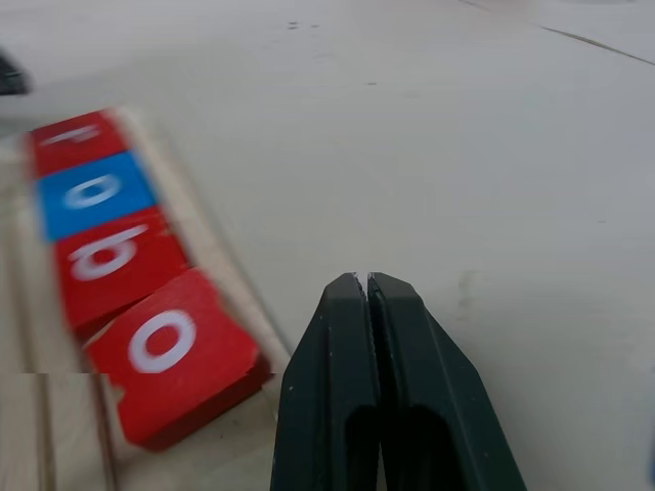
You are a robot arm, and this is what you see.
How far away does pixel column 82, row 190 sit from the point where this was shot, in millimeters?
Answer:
Roughly 133 millimeters.
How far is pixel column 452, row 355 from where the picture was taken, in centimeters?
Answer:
Depth: 7.0 centimeters.
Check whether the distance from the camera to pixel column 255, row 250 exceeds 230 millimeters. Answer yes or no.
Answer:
no
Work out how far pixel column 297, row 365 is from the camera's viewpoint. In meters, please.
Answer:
Estimated at 0.070 meters.
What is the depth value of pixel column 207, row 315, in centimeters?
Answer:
Close to 9.7 centimeters.
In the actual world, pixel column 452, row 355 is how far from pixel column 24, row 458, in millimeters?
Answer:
Estimated: 92 millimeters.
